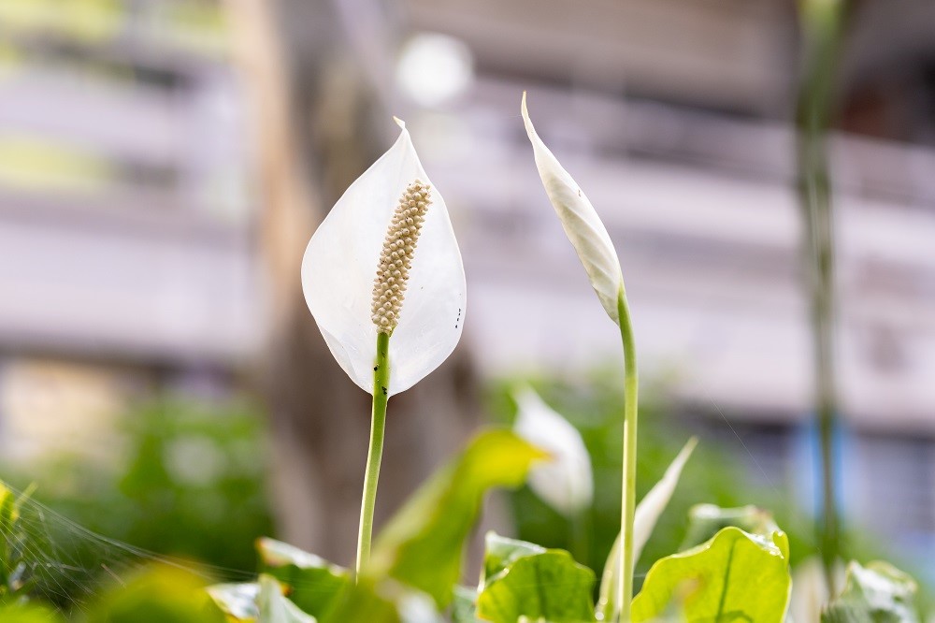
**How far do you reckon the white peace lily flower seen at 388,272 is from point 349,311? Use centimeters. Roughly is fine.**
3 centimeters

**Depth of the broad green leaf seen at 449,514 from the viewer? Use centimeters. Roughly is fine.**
53 centimeters

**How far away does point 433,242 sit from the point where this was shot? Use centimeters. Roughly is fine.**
69 centimeters

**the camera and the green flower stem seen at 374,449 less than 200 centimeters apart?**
yep

